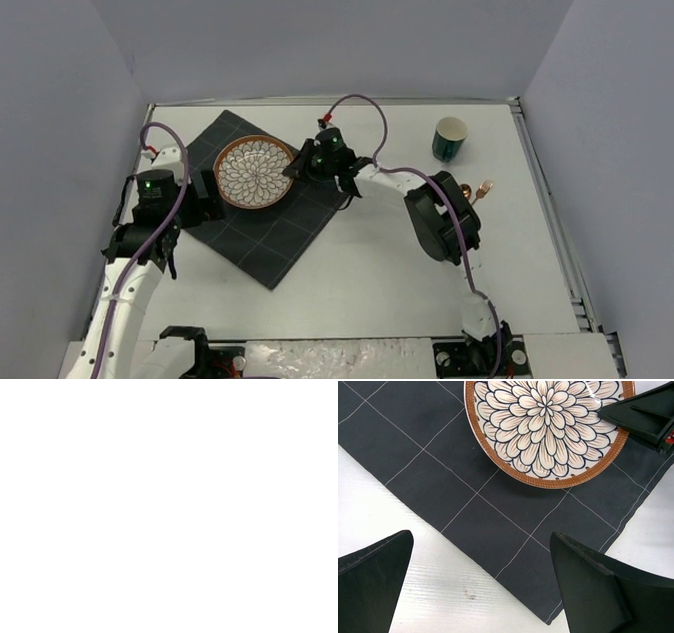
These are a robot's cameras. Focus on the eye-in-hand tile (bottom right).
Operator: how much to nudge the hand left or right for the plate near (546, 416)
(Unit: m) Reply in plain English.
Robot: Measured sideways from the fingers, the position of the plate near (546, 416) is 0.075 m to the right.
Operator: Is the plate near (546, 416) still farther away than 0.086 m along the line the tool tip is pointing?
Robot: Yes
